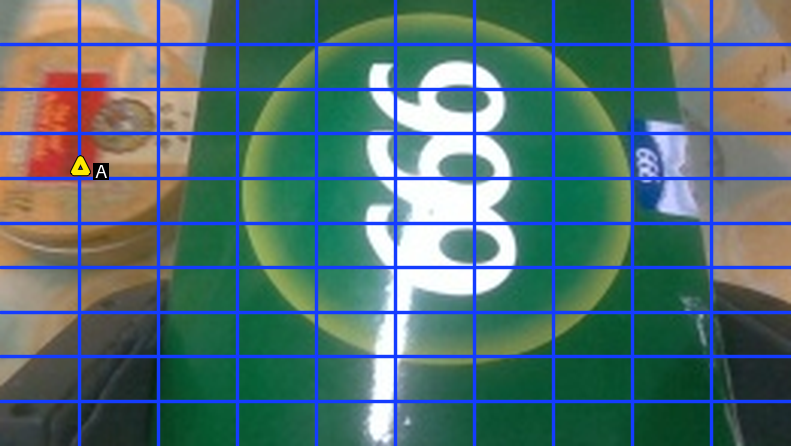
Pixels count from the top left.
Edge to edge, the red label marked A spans 1.7cm.
